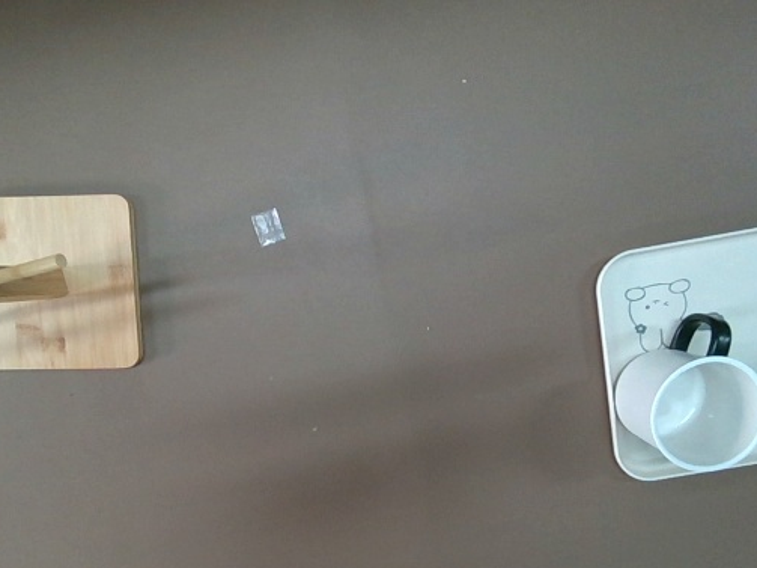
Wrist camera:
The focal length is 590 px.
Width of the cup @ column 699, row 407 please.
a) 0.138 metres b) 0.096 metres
b
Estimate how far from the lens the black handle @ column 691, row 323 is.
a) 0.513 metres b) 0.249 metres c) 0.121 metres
a
